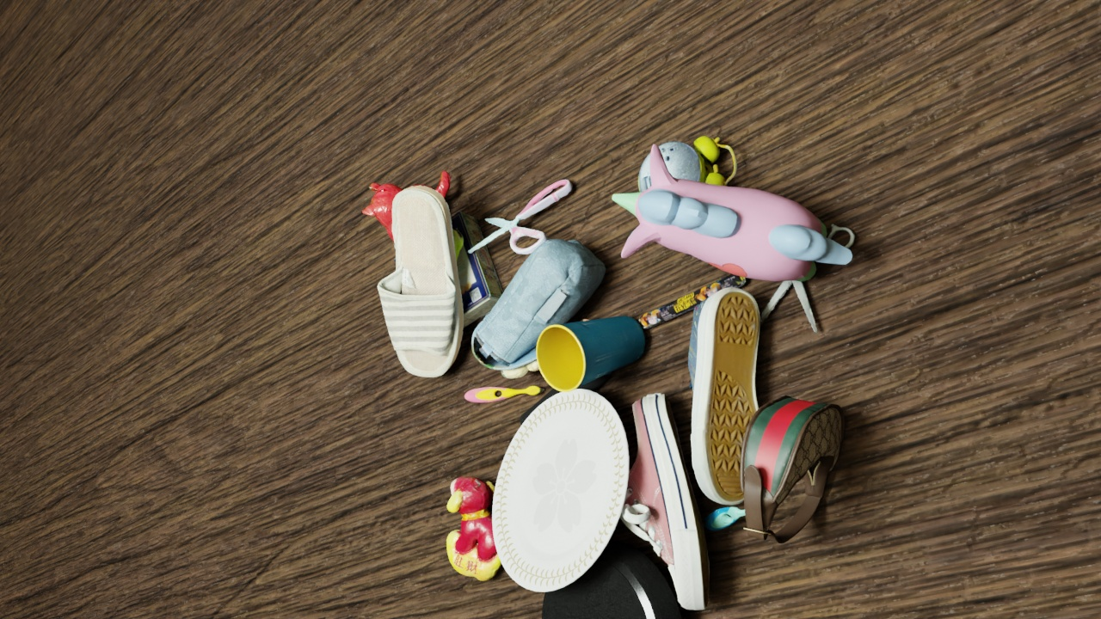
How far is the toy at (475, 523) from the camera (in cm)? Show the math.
Edges: (469, 477), (479, 580)
True size across the view ~ 13.8 cm
Size in the image = sqrt((479 - 469)**2 + (580 - 477)**2) = 103 px
Focal length ~ 790 px
Depth = focal length * true size / size in the image = 790 * 13.8 / 103 = 105.8 cm
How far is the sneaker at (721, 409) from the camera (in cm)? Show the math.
Edges: (728, 288), (721, 504)
True size across the view ~ 24.0 cm
Size in the image = sqrt((728 - 721)**2 + (504 - 288)**2) = 216 px
Depth = focal length * true size / size in the image = 790 * 24.0 / 216 = 87.8 cm
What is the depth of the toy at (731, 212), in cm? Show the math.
Edges: (624, 208), (846, 247)
True size across the view ~ 23.4 cm
Size in the image = sqrt((846 - 624)**2 + (247 - 208)**2) = 225 px
Depth = focal length * true size / size in the image = 790 * 23.4 / 225 = 82.2 cm
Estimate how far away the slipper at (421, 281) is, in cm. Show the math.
Edges: (405, 188), (431, 377)
True size across the view ~ 26.0 cm
Size in the image = sqrt((431 - 405)**2 + (377 - 188)**2) = 191 px
Depth = focal length * true size / size in the image = 790 * 26.0 / 191 = 107.5 cm
